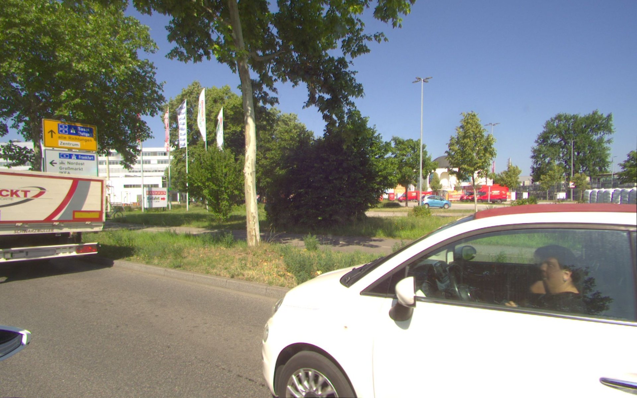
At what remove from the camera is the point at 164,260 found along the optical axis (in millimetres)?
7864

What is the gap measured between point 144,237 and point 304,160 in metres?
7.55

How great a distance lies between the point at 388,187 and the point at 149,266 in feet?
36.9

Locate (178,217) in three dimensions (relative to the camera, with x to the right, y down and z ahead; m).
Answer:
(-11.08, 0.94, 25.74)

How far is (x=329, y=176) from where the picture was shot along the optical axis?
1413 centimetres

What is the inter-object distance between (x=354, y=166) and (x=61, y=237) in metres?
11.1

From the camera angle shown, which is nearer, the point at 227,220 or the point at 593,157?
the point at 227,220

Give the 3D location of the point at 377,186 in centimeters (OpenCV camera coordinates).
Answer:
(271, -80, 1507)

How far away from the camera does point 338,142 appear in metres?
14.3

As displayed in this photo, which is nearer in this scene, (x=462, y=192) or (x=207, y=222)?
(x=207, y=222)

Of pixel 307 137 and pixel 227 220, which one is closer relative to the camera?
pixel 307 137

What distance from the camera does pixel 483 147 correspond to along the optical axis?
18.7 meters

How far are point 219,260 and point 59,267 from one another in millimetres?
4189

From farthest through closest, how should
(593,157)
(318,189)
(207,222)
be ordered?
(593,157)
(207,222)
(318,189)

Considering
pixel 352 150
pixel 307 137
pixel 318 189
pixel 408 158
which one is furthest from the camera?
pixel 408 158

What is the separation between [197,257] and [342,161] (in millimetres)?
8031

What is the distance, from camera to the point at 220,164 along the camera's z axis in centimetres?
2014

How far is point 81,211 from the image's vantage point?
7.32m

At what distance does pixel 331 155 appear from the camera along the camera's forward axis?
14229 millimetres

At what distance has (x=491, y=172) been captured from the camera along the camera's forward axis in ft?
63.1

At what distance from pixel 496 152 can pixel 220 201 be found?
17.0 metres

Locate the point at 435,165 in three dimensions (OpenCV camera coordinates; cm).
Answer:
(1222, -401, 3412)

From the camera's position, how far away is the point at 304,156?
15.3 m
